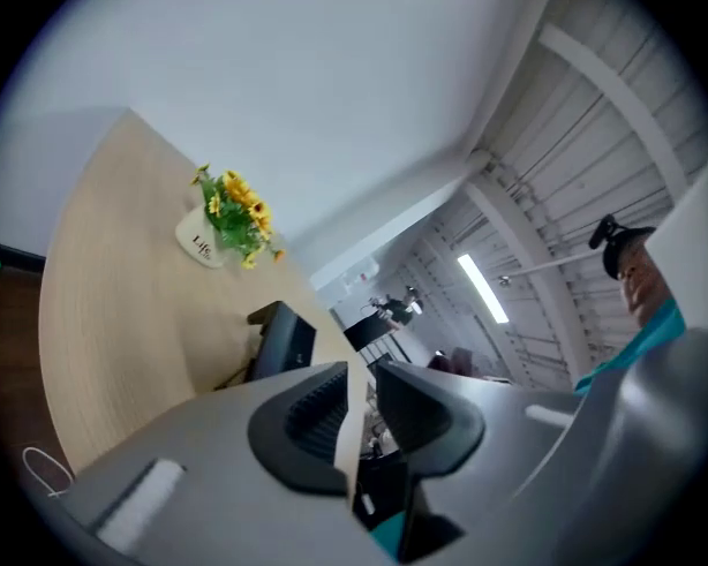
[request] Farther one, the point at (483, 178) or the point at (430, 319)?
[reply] point at (430, 319)
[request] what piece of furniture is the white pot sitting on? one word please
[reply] table
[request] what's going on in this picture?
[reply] a gripper with black fingers is next to a wooden table holding a small potted plant and a dark device, in a white room with a beamed ceiling and a person in a dark cap off to the right.
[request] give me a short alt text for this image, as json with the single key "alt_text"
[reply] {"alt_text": "tilted fisheye view from a gripper beside a light wood table with a pot of yellow flowers and a dark box-like object"}
